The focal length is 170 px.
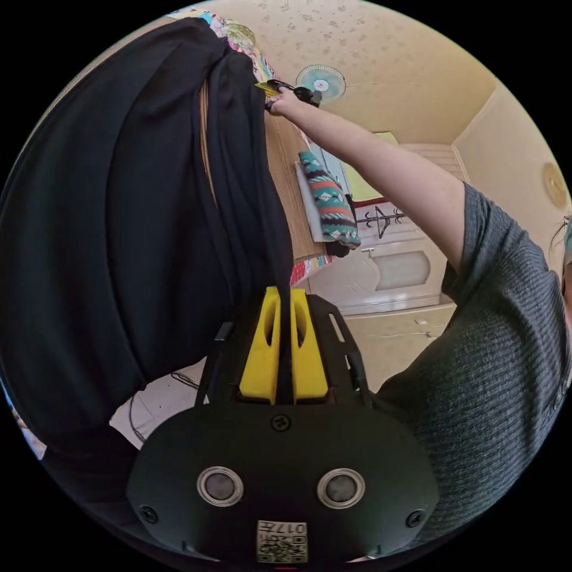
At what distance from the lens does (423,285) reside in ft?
6.708

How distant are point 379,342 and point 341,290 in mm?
1403

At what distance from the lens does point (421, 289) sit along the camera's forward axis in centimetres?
207.1

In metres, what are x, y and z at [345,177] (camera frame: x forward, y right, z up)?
(1.729, 0.698, 1.386)

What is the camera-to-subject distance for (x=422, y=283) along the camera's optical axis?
2.048 metres

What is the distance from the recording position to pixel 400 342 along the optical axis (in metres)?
1.063

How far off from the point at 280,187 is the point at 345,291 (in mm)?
2227

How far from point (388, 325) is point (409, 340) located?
32.7 centimetres

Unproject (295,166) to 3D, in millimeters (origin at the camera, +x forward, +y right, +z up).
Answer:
(620, 31, 543)

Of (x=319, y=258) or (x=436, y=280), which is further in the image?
(x=436, y=280)

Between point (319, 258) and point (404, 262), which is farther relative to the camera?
point (404, 262)

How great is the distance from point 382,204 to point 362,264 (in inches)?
36.12

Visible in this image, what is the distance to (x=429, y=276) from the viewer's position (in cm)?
197.8

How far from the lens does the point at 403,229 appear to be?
76.52 inches

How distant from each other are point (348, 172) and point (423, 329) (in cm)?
197.7

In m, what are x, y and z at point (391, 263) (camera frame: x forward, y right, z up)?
(2.146, 1.481, 0.395)

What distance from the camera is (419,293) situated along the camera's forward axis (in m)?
2.095

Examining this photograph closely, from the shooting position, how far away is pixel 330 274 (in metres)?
2.457

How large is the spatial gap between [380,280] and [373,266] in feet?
0.787

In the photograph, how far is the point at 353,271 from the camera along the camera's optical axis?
2357 millimetres
